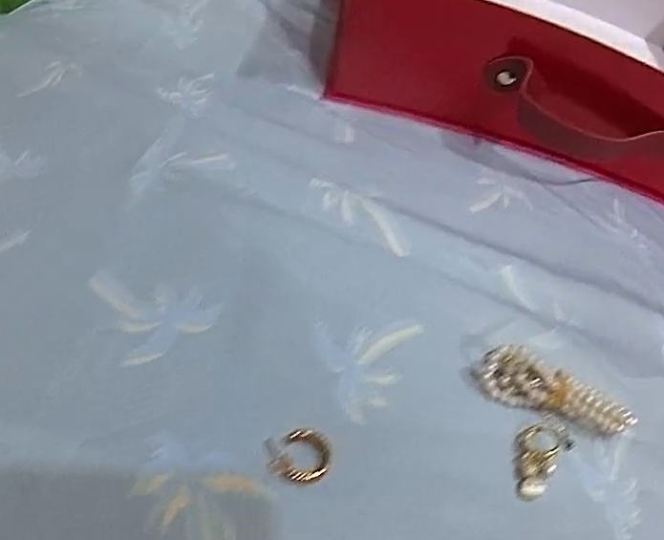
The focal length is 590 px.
what is distance of the spot at pixel (529, 332) to the camera
24 centimetres
Tell me the distance between the spot at pixel (339, 163) and the spot at pixel (164, 340).
14 centimetres
Find which of the spot at pixel (144, 537) and the spot at pixel (78, 142) lies farther from the camera.
the spot at pixel (78, 142)
Which one is more in the foreground, the spot at pixel (83, 399) or the spot at pixel (339, 163)?
the spot at pixel (83, 399)
Next, the distance between the spot at pixel (529, 332) and the spot at pixel (78, 142).
23 centimetres
For the log: distance between the spot at pixel (144, 537) and the spot at pixel (83, 399)?
5 centimetres
